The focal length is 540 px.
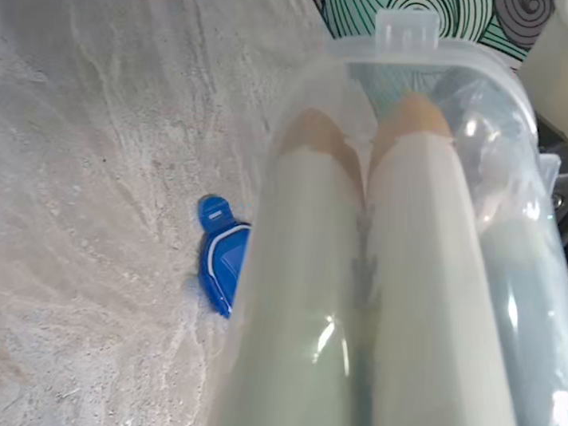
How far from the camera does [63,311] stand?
380 mm

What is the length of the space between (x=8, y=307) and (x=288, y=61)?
37.7 centimetres

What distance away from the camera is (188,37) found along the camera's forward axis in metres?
0.529

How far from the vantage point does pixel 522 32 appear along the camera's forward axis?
661 millimetres

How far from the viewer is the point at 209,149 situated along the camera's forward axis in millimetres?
507

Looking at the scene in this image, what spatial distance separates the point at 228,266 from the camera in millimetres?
473

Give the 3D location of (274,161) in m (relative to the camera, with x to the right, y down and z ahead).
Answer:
(-0.001, -0.010, 0.119)

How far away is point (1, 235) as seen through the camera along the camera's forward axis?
1.219 ft

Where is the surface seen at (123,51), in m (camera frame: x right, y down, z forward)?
(-0.120, -0.117, 0.475)

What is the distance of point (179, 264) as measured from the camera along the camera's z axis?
0.449 m

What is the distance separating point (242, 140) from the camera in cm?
53.8

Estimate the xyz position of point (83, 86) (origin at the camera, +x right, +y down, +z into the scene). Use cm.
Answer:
(-13.9, -8.4, 44.2)

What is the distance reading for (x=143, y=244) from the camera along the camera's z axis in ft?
1.421
